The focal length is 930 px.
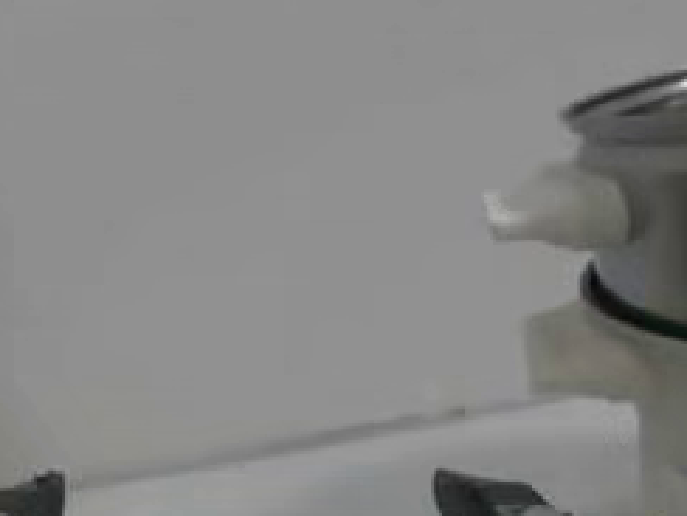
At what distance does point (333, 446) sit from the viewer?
68.5 centimetres

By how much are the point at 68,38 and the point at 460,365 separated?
369 mm

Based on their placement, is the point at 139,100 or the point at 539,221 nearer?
the point at 539,221

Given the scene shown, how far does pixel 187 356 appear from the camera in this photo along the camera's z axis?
69.4 centimetres

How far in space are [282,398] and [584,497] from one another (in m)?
0.239

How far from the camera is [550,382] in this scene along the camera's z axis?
37.3 centimetres

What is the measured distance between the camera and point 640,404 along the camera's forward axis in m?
0.361

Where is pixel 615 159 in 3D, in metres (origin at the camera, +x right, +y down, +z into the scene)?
(0.091, -0.033, 0.337)

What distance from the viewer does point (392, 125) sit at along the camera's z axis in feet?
2.183

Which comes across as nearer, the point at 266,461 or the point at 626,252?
the point at 626,252

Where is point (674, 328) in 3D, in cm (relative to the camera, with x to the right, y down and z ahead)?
(10.6, 2.3, 32.4)

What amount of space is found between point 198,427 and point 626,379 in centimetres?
42.0

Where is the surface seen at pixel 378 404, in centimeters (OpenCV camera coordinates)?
(2.4, 10.9, 70.1)

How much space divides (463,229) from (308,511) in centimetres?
22.8

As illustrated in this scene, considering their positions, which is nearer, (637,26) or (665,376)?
(665,376)

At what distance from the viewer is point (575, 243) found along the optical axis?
346 mm

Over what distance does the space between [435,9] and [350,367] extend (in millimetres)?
259

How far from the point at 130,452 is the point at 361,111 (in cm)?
31.2

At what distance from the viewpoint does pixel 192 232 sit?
67.8 cm

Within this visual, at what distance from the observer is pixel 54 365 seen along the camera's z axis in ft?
2.278

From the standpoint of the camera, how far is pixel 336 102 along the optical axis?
0.663 m
